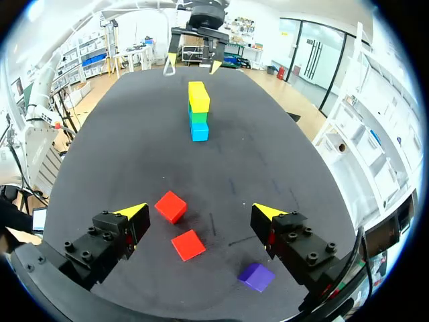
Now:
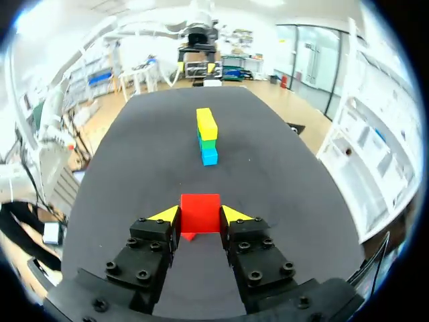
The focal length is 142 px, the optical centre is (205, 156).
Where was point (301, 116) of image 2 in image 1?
[295, 107]
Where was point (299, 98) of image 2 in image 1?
[294, 91]
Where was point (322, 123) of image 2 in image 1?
[316, 117]
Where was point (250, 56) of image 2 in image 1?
[249, 45]
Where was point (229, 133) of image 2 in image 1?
[223, 112]
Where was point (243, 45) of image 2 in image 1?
[244, 33]
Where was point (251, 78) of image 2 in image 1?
[248, 67]
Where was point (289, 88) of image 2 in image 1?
[286, 80]
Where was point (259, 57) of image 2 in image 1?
[258, 47]
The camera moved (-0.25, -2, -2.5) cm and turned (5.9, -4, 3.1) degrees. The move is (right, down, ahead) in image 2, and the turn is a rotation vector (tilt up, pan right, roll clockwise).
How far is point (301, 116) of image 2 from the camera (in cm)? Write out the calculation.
Match in image 1: (295, 107)
Lens distortion: too large to triangulate
Depth: about 230.5 cm
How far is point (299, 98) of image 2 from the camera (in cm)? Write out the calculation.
Match in image 1: (294, 91)
Lens distortion: too large to triangulate
Depth: about 313.2 cm
